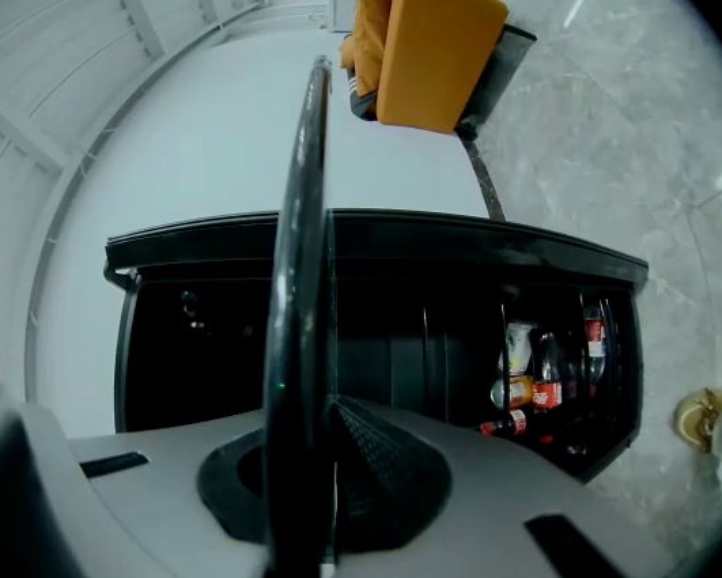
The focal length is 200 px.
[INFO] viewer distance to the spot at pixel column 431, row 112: 76.8 cm.
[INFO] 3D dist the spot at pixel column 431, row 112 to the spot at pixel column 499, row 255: 97.3 cm.
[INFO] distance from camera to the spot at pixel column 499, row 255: 20.6 cm.
